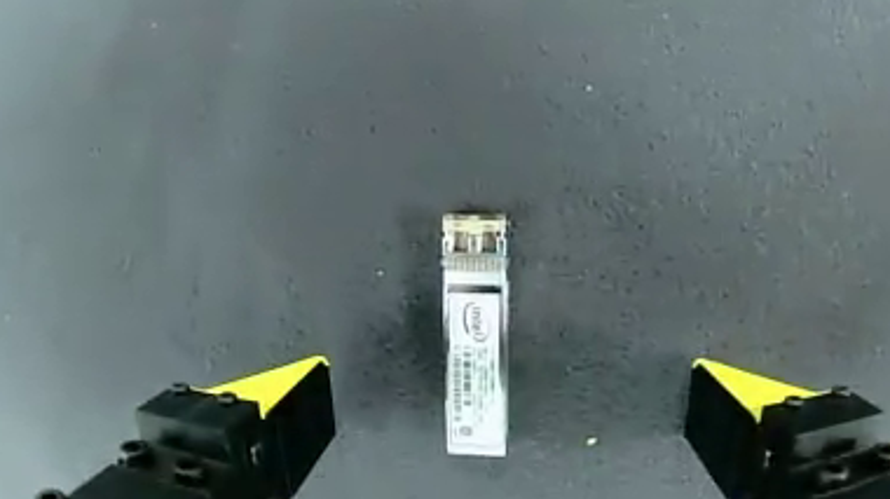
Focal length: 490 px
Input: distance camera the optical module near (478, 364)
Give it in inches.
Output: Approx. 4.0 in
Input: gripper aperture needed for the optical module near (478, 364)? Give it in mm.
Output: Approx. 14 mm
